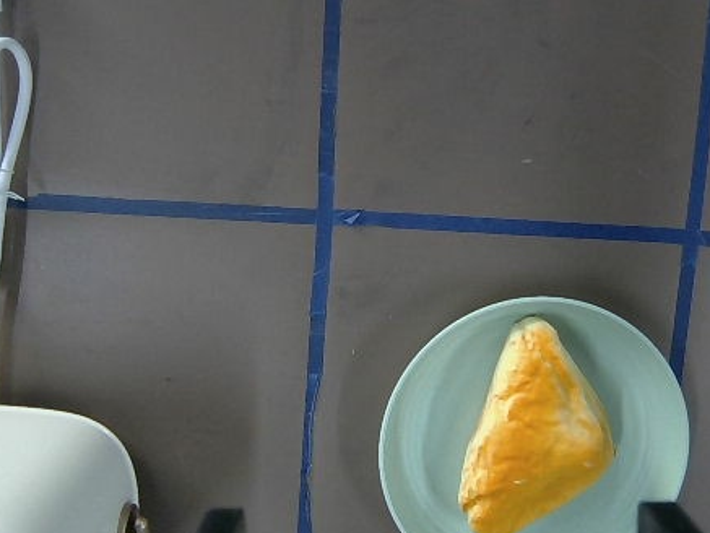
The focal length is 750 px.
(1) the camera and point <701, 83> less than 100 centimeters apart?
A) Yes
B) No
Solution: A
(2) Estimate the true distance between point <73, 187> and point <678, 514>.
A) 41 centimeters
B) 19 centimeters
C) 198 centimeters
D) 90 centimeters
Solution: A
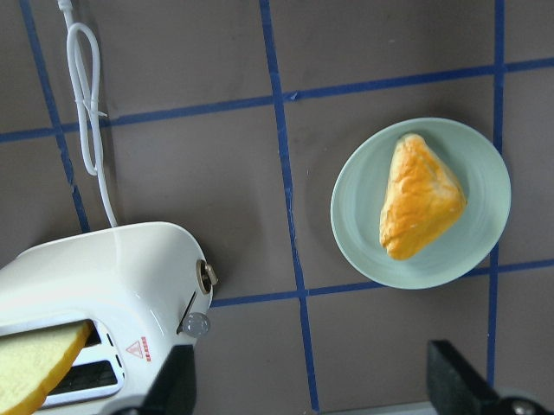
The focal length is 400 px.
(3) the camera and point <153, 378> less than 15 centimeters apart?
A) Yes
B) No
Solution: B
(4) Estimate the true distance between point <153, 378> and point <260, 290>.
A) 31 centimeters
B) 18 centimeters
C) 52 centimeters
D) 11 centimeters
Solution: B
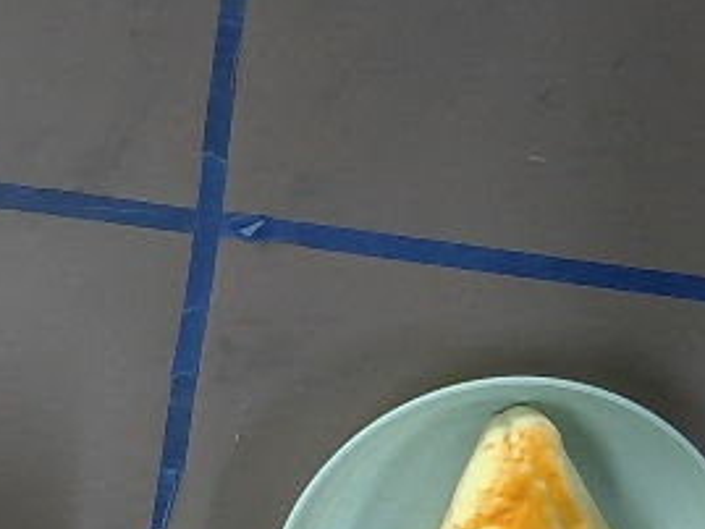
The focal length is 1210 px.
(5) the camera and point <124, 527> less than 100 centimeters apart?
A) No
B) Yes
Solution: B
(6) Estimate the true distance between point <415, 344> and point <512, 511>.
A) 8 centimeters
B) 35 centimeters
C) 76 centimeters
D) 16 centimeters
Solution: A
